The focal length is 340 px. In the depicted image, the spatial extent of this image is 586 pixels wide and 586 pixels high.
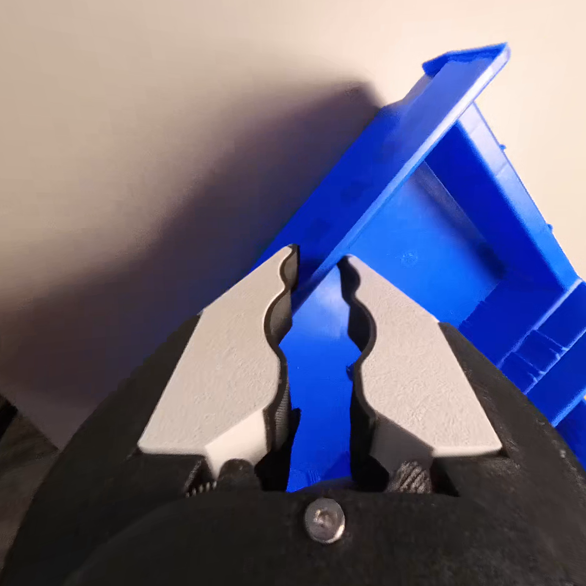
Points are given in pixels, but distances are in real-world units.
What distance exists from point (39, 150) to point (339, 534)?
209mm

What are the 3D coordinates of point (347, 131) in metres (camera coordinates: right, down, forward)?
(0.035, -0.100, 0.206)

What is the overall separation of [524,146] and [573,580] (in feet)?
0.926

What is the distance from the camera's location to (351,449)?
0.309m

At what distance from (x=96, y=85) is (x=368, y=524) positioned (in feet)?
0.685

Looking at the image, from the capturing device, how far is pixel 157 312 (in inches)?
8.88

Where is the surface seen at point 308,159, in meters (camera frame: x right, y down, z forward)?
(0.011, -0.082, 0.208)

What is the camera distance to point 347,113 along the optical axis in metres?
0.202

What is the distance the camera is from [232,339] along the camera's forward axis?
0.090 metres

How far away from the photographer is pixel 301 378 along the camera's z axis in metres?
0.265

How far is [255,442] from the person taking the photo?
7.1cm

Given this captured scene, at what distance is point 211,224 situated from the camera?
0.692 ft

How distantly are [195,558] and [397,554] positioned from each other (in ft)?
0.091

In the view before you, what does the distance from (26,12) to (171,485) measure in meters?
0.203

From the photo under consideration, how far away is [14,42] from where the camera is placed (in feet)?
0.524

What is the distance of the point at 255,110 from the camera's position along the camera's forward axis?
7.52 inches

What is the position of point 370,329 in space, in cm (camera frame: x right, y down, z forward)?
(2.2, 1.0, 9.5)
